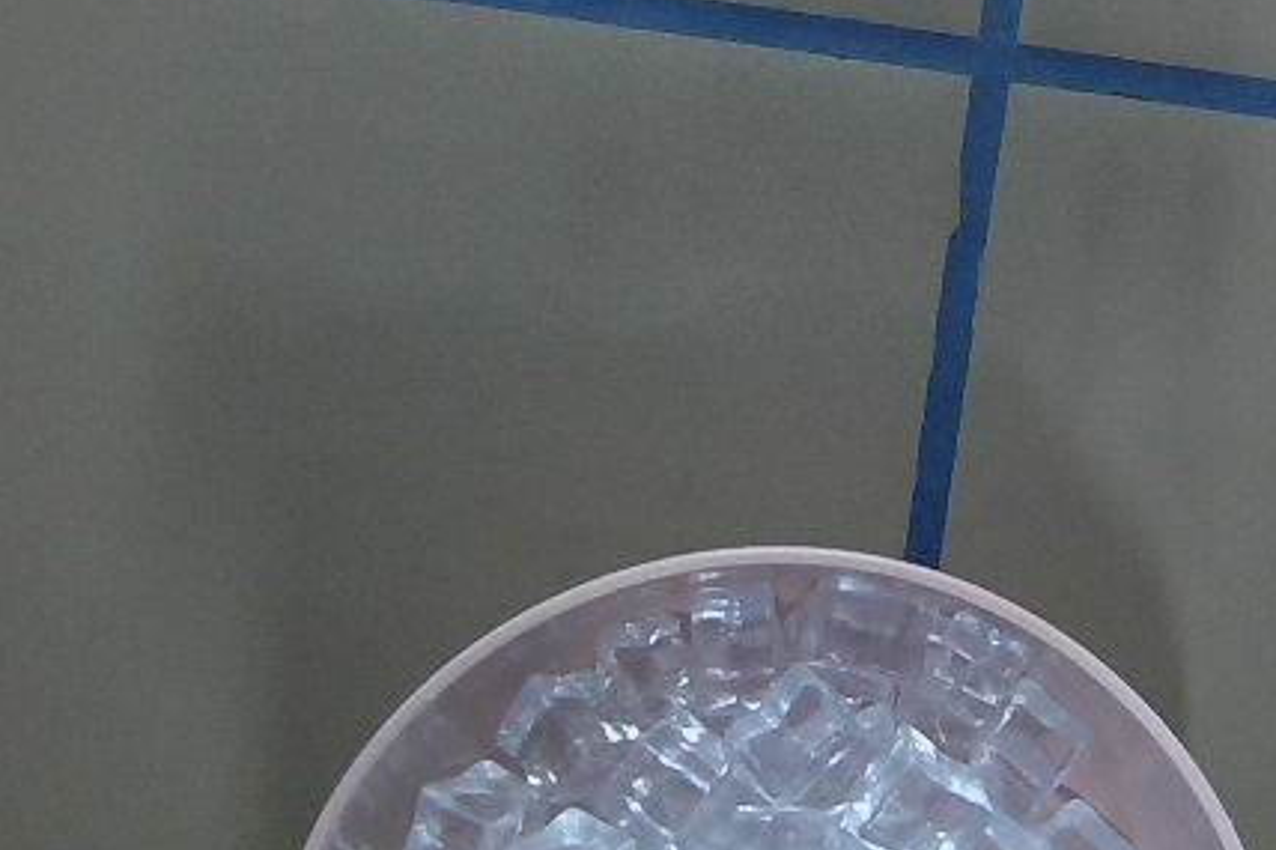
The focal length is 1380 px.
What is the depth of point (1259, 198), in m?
0.364
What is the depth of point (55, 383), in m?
0.360
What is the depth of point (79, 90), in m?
0.358
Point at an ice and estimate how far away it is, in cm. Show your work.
Pixel: (466, 818)
Opposite edges: (417, 800), (507, 840)
Apparent size = sqrt((507 - 417)**2 + (840 - 800)**2) = 98 px
True size ~ 2.2 cm
Depth = focal length * true size / apparent size = 1380 * 2.2 / 98 = 31.0 cm
